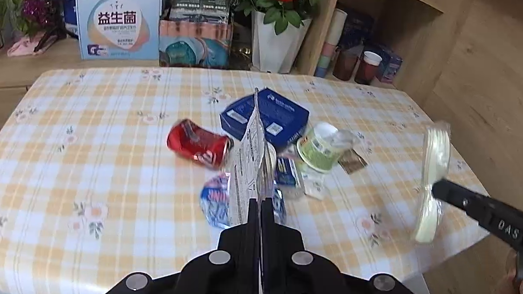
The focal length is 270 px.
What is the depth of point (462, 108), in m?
0.74
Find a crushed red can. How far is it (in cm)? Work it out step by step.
Position in the image: (198, 142)
Endpoints: (169, 131), (226, 156)
Size in the image = sqrt((226 - 169)^2 + (156 - 131)^2) = 62 px
Physical size ≈ 10.0 cm
Depth = focal length * physical size / size in the image = 270 * 10.0 / 62 = 43.5 cm
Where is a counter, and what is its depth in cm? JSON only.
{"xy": [44, 151], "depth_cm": 37.4}
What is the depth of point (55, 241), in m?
0.27
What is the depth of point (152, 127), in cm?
48.5
